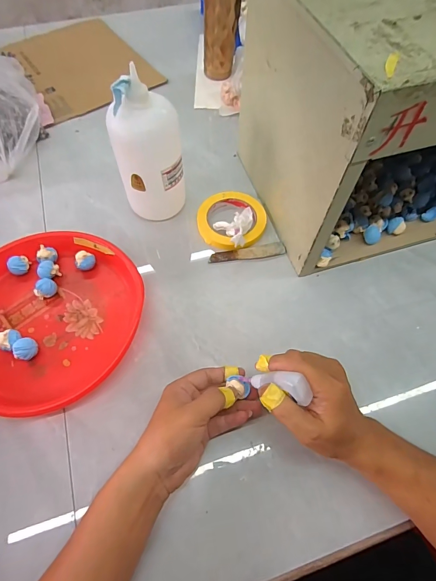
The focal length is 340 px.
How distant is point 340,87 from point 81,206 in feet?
1.42

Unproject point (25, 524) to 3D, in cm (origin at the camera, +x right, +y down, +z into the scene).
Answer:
(-20.4, 24.8, 35.9)

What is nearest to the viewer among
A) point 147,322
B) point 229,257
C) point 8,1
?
point 147,322

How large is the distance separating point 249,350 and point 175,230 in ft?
0.76

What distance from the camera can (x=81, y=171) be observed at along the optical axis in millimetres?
610

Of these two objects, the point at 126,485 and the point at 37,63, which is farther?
the point at 37,63

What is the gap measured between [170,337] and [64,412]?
15.7cm

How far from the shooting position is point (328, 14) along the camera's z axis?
318mm

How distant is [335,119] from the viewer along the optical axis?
0.33 m

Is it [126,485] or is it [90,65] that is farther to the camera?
[90,65]

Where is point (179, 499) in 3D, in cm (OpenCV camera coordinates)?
(-4.2, 22.8, 36.7)

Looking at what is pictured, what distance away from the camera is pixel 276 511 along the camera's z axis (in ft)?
1.20

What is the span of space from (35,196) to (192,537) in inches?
22.17

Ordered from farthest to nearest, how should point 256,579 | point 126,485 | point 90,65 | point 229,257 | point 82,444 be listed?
point 90,65 → point 229,257 → point 82,444 → point 256,579 → point 126,485

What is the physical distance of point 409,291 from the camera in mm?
498

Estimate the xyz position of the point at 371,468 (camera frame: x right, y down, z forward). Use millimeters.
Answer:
(155, 180, 342)

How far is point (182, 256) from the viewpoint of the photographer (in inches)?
20.78

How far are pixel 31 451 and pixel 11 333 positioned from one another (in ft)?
0.48

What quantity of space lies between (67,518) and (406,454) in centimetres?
35.9

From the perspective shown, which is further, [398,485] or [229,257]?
[229,257]

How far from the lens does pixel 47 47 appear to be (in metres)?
0.78

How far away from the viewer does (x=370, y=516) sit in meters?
0.37

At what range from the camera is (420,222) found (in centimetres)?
53.5
